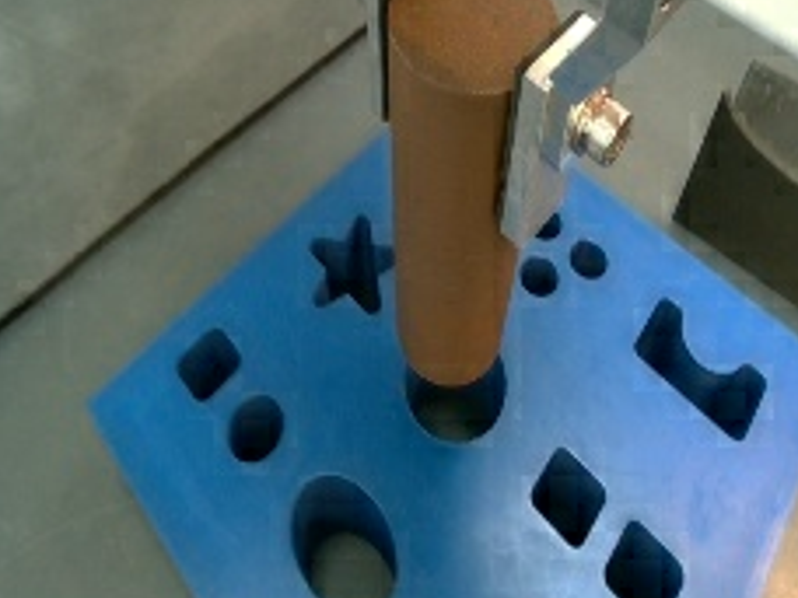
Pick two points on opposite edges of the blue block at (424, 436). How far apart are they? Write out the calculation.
Real span ≈ 27.3 cm
Edges: (120, 377), (789, 508)
Span in pixels = sqrt((789 - 120)^2 + (508 - 377)^2) = 682 px
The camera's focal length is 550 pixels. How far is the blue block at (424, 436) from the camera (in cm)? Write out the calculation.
Distance from the camera = focal length * real span / span in pixels = 550 * 27.3 / 682 = 22.0 cm
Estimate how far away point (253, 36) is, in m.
0.380
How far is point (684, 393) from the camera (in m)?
0.254
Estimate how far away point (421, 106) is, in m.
0.126
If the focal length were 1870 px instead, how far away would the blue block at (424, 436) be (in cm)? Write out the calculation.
Distance from the camera = focal length * real span / span in pixels = 1870 * 27.3 / 682 = 74.9 cm
